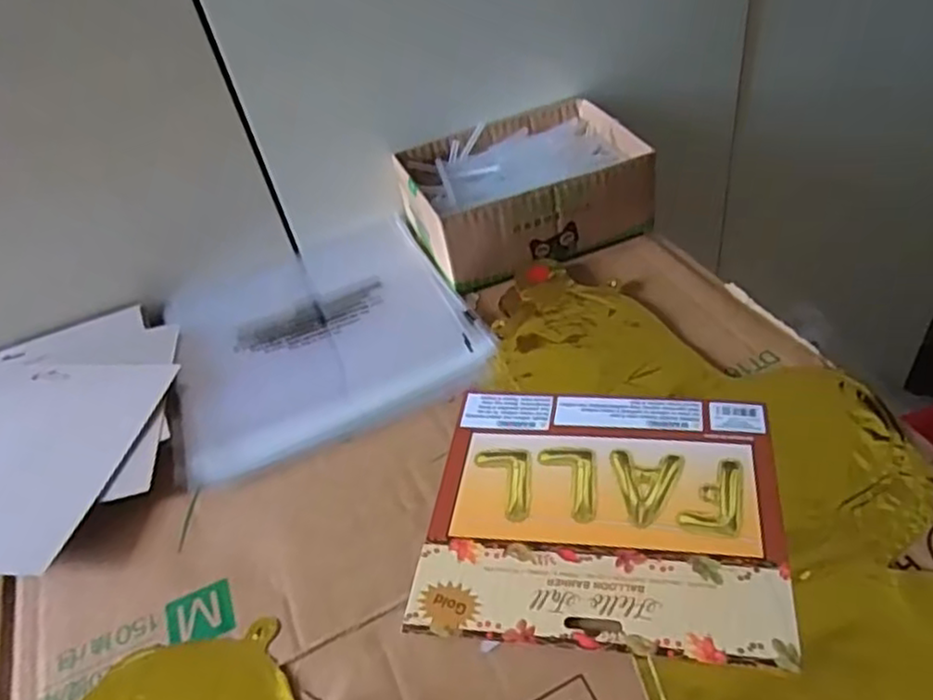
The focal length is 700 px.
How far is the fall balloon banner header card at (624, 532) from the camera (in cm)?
39.1
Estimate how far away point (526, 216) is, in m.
0.55
